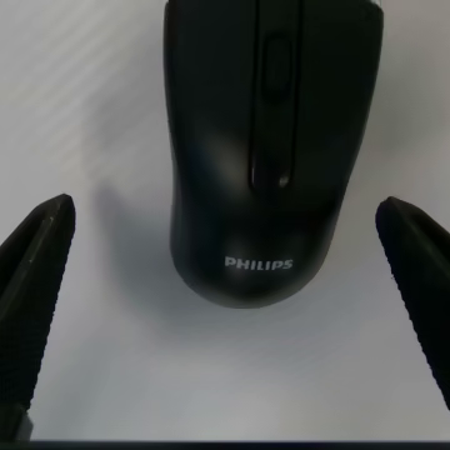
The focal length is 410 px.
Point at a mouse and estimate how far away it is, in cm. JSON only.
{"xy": [270, 60], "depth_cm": 10.3}
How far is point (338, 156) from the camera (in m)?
0.11
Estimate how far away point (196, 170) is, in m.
0.11
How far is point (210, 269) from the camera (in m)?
0.12
